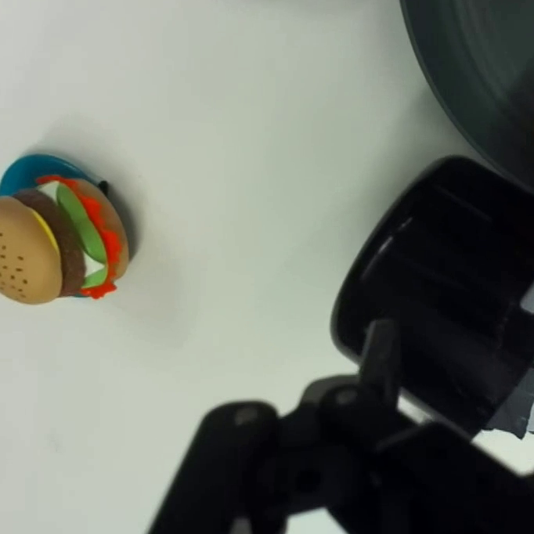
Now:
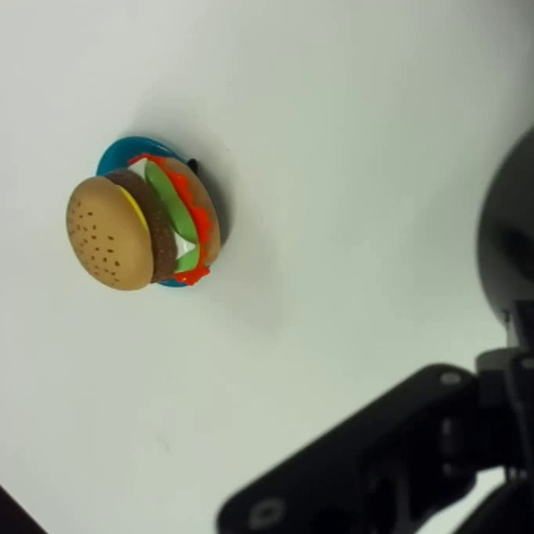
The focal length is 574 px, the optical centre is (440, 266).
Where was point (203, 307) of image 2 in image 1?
[105, 317]
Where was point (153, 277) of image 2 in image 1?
[61, 293]
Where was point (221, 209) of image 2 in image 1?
[130, 227]
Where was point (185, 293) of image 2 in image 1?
[91, 305]
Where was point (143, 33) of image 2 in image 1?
[57, 59]
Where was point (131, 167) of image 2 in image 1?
[42, 189]
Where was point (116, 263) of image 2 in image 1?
[24, 281]
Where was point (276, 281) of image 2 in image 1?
[180, 297]
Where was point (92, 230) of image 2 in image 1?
[1, 250]
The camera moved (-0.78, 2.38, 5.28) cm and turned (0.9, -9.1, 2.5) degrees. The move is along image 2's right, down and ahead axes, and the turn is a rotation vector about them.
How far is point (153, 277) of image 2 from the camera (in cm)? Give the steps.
In image 1: (61, 293)
Lens distortion: small
Corrected for the turn = (61, 293) rotated by (-0.9, 9.1, -2.5) degrees = (182, 313)
Parallax in y = 313 − 277 = 36 px
Pixels from centre = 313 − 266 = 47 px
Depth = (focal length × move down − pixels from centre × move ahead) ÷ parallax = (574 × 2.38 − 47 × 5.28) ÷ 36 = (1366.12 − 248.16) ÷ 36 = 1117.96 ÷ 36 = 31.1 cm
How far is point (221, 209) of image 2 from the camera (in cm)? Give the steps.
In image 1: (130, 227)
Lens distortion: small
Corrected for the turn = (130, 227) rotated by (-0.9, 9.1, -2.5) degrees = (238, 249)
Parallax in y = 249 − 209 = 40 px
Pixels from centre = 249 − 266 = -17 px
Depth = (focal length × move down − pixels from centre × move ahead) ÷ parallax = (574 × 2.38 − (-17) × 5.28) ÷ 40 = (1366.12 − (-89.76)) ÷ 40 = 1455.88 ÷ 40 = 36.4 cm
